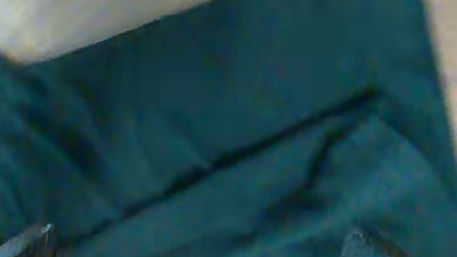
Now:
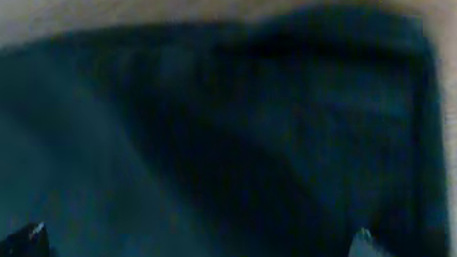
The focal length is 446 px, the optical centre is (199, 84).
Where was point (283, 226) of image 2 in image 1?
[360, 41]
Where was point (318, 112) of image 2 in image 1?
out of view
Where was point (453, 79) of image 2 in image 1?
out of view
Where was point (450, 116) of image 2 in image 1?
out of view
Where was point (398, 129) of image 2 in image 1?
out of view
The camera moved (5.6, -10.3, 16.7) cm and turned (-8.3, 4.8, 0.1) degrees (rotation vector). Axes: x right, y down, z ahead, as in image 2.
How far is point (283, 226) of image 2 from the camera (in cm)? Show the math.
In image 1: (360, 41)
Lens distortion: small
Corrected for the turn = (360, 41) rotated by (8.3, -4.8, -0.1) degrees = (322, -24)
Parallax in y = -24 − 226 = -250 px
Pixels from centre = -24 − 84 = -108 px
Depth = (focal length × move down − pixels from centre × move ahead) ÷ parallax = (446 × (-10.3) − (-108) × 16.7) ÷ (-250) = (-4593.8 − (-1803.6)) ÷ (-250) = -2790.2 ÷ (-250) = 11.2 cm
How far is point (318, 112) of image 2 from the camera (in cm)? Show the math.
In image 1: out of view, so can't triangulate
Depth ≈ 10.4 cm
